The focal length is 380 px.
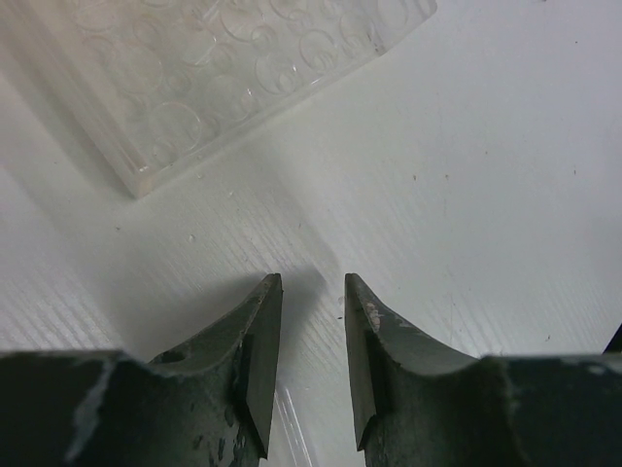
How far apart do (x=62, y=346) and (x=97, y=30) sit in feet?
0.352

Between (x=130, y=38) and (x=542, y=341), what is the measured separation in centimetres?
25.2

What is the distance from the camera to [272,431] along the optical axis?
0.487 ft

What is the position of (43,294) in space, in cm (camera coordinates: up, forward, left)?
(-2.0, 12.0, 8.8)

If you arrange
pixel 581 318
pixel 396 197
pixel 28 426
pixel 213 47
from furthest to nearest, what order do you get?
pixel 581 318, pixel 396 197, pixel 213 47, pixel 28 426

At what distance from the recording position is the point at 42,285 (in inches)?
4.72

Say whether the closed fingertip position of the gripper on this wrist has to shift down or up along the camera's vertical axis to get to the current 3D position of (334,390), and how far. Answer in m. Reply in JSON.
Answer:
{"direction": "down", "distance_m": 0.048}

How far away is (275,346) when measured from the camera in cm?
12.4

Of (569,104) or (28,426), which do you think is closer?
(28,426)

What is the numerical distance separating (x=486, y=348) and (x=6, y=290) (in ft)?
0.682

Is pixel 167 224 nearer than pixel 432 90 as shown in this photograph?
Yes

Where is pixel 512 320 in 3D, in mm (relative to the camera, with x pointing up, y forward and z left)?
(-49, 208, -108)

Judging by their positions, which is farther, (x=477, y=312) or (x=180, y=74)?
(x=477, y=312)

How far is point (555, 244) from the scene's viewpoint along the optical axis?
0.745 feet

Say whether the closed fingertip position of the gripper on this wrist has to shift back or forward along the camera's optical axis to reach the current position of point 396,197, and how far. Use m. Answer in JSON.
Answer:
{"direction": "forward", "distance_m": 0.030}

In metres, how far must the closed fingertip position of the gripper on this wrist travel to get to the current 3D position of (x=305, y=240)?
0.019

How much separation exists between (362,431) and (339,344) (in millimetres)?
72

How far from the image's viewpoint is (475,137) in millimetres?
204

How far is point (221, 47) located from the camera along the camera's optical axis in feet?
0.484

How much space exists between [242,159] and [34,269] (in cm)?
7.9

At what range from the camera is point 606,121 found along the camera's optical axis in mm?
257

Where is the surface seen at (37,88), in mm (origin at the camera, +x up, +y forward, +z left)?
(47, 122, 91)

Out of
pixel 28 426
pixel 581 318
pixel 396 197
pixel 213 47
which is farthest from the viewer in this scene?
pixel 581 318

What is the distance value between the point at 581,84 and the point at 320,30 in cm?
19.1

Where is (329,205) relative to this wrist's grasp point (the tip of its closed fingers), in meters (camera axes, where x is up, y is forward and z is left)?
(0.031, 0.015, -0.008)

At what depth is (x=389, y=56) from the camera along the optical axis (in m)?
0.182

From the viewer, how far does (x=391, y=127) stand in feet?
0.591
